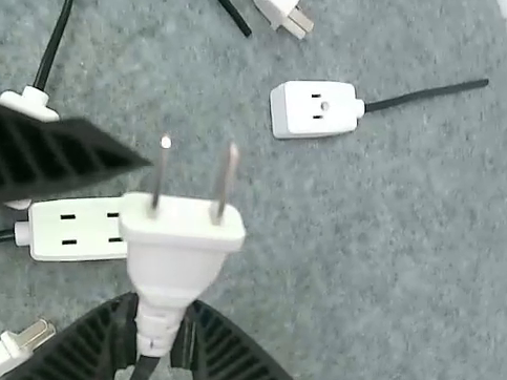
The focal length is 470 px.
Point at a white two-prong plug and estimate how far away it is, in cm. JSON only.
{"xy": [180, 234], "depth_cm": 8.4}
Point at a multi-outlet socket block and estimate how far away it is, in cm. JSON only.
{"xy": [75, 232], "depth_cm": 22.1}
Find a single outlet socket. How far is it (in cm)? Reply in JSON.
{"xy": [316, 107], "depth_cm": 27.1}
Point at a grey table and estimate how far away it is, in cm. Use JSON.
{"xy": [387, 297], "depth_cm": 31.4}
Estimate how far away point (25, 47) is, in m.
0.234
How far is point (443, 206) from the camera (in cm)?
33.2
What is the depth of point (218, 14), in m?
0.271
